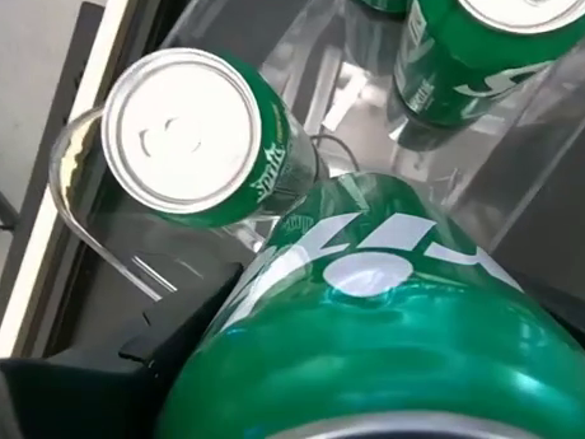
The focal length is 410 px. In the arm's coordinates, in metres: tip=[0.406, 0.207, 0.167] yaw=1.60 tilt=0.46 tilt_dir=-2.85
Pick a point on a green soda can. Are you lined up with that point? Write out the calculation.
Green soda can: at (380, 336)
Spot straight below the gripper: (367, 285)
Error right in the picture ≈ 0.004 m
Error up in the picture ≈ -0.002 m
Picture right, in the arm's axes = (cos(yaw), sin(yaw)) = (cos(1.60), sin(1.60)) = (-0.029, 1.000)
Picture up, in the arm's axes = (-sin(yaw), cos(yaw)) = (-1.000, -0.029)
Move = error right * picture right + error up * picture up = 0.004 * (-0.029, 1.000) + (-0.002) * (-1.000, -0.029) = (0.002, 0.004) m
Goal = tip + move = (0.406, 0.207) + (0.002, 0.004) = (0.408, 0.211) m
Distance to move = sqrt(0.002^2 + 0.004^2) = 0.004 m
Lined up (within 0.02 m)? 0.004 < 0.02, so yes
